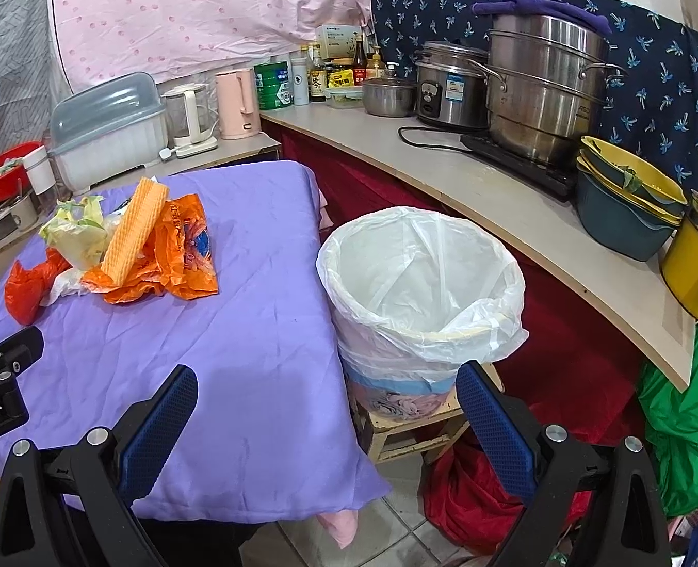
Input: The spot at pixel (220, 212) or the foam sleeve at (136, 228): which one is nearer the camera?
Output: the foam sleeve at (136, 228)
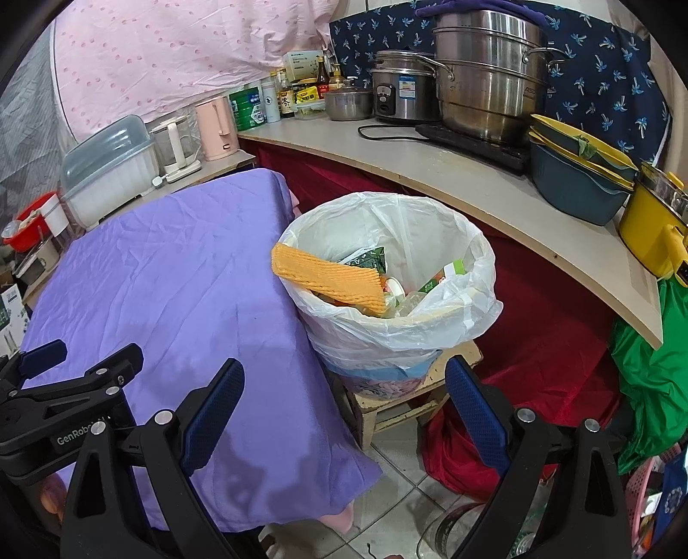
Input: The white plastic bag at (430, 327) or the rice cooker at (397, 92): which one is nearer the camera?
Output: the white plastic bag
